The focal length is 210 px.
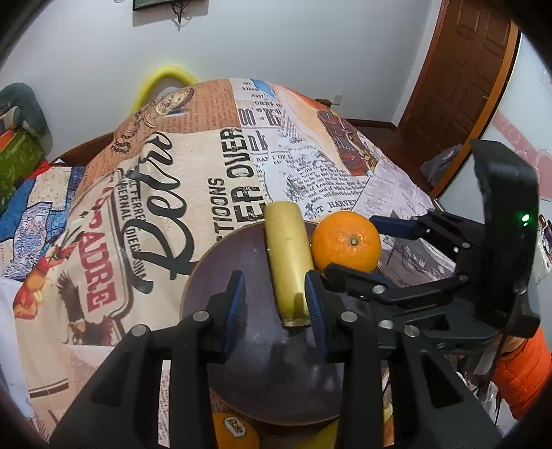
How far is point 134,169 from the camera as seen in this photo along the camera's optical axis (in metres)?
0.244

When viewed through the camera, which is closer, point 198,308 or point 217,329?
point 217,329

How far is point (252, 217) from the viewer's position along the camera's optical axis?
256 mm

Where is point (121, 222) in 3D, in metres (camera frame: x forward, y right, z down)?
(0.204, -0.185, 0.000)

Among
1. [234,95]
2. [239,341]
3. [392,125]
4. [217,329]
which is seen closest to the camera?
[217,329]

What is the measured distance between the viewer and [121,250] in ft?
0.608

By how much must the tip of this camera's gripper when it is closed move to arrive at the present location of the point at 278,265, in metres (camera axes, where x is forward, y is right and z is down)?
(0.040, 0.002, 0.000)

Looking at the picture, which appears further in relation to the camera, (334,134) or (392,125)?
(392,125)

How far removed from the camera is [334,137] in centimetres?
39.9

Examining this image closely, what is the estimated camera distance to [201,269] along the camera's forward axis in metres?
0.174

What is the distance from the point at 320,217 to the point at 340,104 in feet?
5.553

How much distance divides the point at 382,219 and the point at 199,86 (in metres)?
0.469

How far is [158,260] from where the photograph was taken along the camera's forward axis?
0.185 m

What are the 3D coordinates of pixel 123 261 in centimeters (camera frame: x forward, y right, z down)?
(18.1, -16.4, 4.2)

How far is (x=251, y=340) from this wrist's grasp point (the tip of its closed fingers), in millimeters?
70

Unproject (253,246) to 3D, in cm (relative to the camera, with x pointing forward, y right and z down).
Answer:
(20.0, -2.2, 2.3)

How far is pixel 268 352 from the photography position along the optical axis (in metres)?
0.151

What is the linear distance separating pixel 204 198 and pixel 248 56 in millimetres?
1215

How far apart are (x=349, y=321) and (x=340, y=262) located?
0.095 m

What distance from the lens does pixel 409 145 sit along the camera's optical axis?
176.0 centimetres

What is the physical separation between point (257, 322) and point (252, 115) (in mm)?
377

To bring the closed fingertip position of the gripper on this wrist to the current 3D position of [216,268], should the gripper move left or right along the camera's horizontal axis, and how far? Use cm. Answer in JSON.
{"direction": "left", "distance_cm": 5.3}

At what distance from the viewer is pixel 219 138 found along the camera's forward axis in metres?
0.333

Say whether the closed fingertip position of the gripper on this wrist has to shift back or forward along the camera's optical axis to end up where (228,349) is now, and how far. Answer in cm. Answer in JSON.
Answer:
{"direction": "back", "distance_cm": 6.0}

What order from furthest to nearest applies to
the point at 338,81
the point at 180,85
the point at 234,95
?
the point at 338,81 → the point at 180,85 → the point at 234,95

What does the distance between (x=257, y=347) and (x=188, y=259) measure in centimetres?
10.8

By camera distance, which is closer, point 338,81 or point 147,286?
point 147,286
